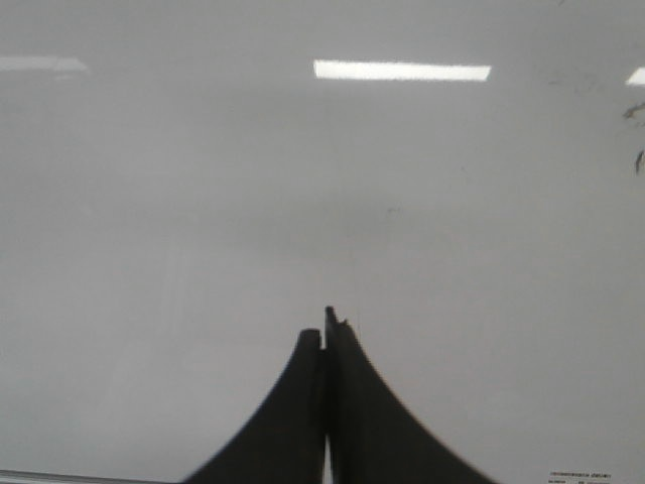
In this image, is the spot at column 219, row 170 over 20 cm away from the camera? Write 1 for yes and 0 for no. 1
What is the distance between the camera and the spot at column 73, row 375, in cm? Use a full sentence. The spot at column 73, row 375 is at a depth of 39.4 cm.
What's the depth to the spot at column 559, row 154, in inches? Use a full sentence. Measured from the camera, the spot at column 559, row 154 is 12.6 in away.
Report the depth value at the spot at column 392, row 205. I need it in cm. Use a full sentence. The z-distance from the camera to the spot at column 392, row 205 is 33.7 cm.
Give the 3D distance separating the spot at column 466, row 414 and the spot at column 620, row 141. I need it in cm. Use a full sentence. The real-world distance between the spot at column 466, row 414 and the spot at column 620, row 141 is approximately 21.8 cm.
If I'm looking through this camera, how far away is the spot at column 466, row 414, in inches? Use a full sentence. The spot at column 466, row 414 has a depth from the camera of 14.8 in.
